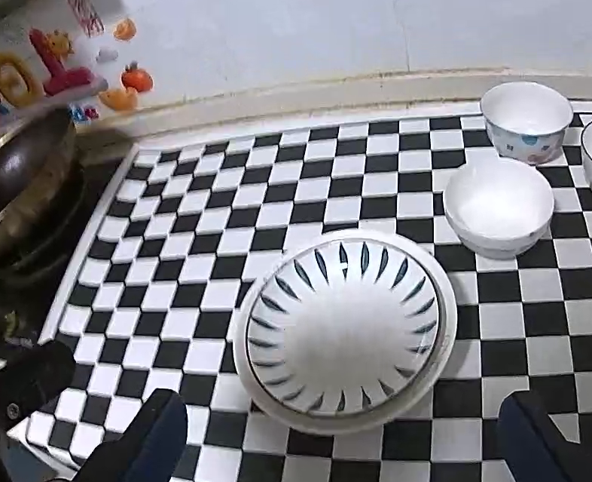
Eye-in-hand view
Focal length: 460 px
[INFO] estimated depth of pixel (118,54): 0.69 m
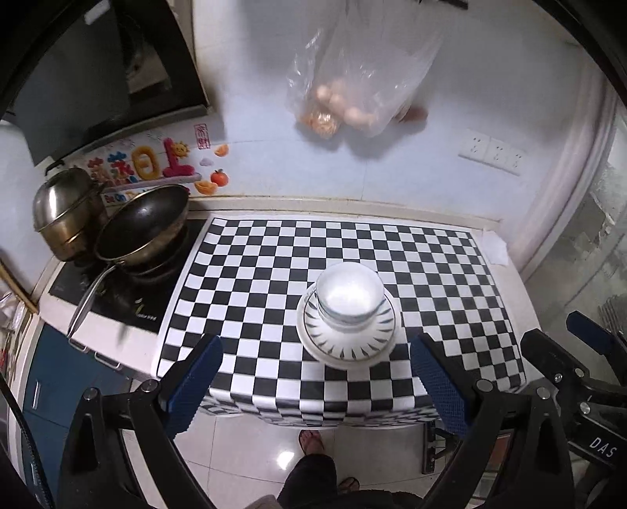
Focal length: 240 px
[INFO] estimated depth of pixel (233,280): 0.56 m
